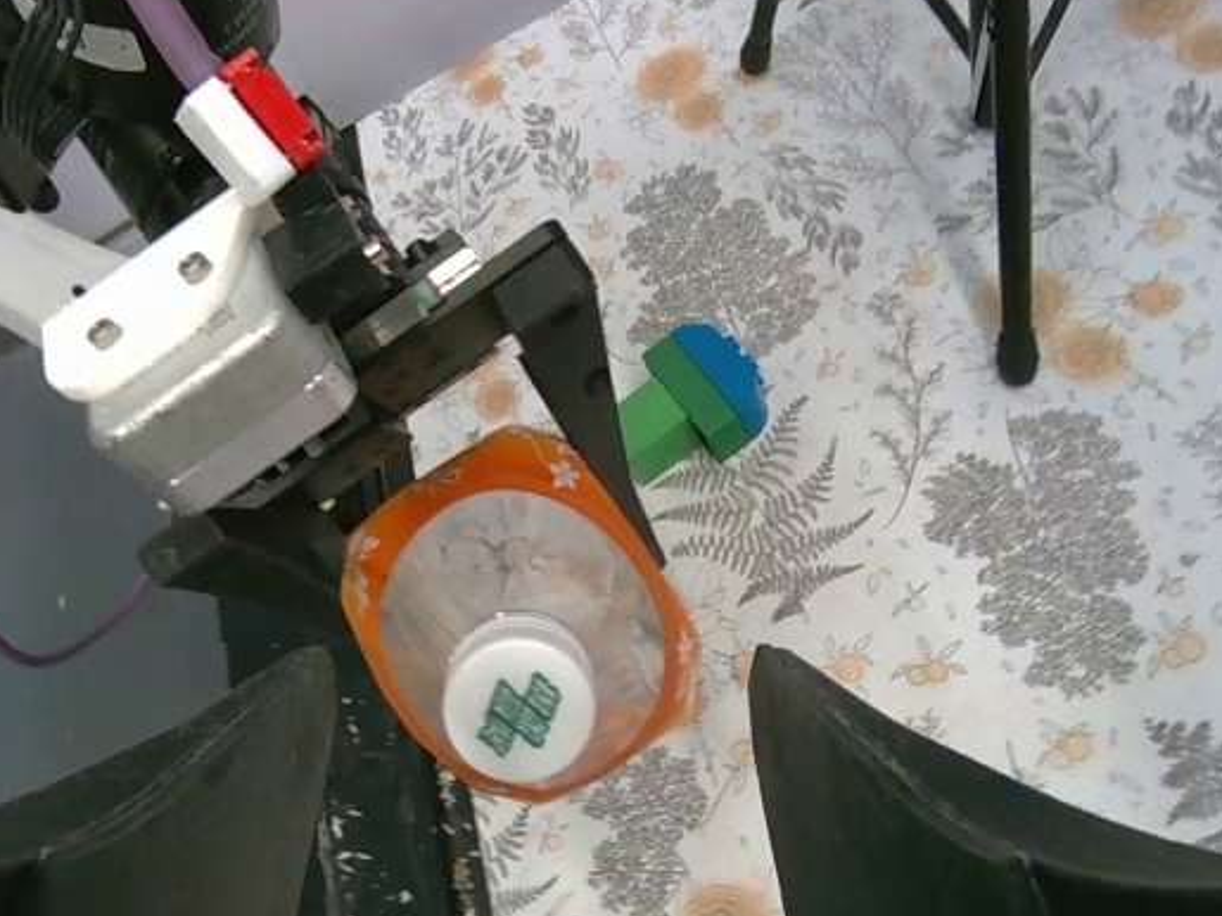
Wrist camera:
For my lab report, what is the width of the orange bottle at (x=527, y=637) (metres)?
Answer:
0.074 m.
In this picture, how far from the camera is the white cap (metres)?
Answer:
0.177 m.
